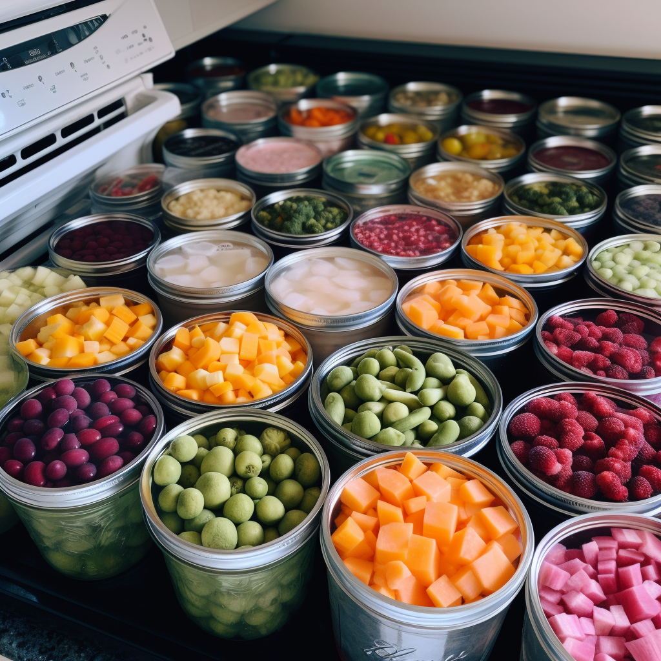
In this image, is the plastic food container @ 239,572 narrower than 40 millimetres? No
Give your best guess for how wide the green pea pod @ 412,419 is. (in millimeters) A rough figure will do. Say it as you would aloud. Nine millimetres
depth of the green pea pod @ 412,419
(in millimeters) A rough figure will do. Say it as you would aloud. Five hundred forty millimetres
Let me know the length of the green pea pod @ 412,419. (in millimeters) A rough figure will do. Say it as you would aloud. Twenty-five millimetres
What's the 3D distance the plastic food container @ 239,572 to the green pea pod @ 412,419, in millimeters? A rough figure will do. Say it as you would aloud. One hundred thirty-five millimetres
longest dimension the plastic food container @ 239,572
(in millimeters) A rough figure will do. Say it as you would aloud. One hundred twenty-six millimetres
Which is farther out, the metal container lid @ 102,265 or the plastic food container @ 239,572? The metal container lid
